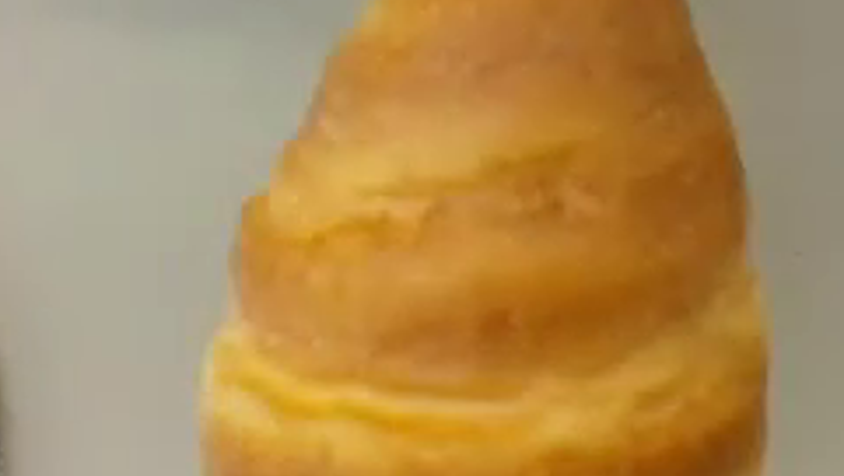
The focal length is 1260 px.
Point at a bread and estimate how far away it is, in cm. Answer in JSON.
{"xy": [488, 355], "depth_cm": 10.0}
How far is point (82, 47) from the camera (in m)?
0.31
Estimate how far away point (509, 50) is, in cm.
10.1
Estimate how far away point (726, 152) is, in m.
0.11
